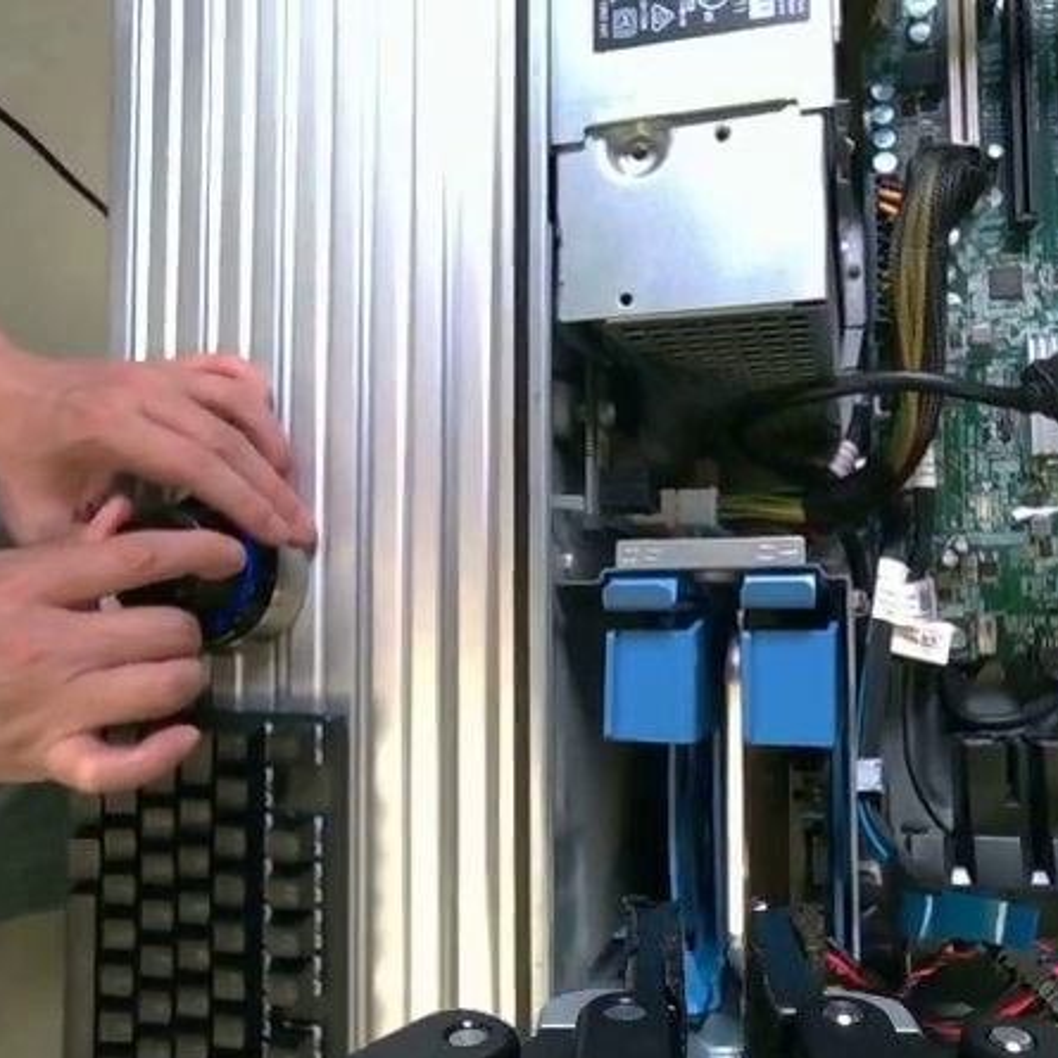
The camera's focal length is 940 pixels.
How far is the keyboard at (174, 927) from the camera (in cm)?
41.7
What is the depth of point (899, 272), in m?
0.266
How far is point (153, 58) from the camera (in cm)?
45.9
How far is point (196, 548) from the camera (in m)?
0.368
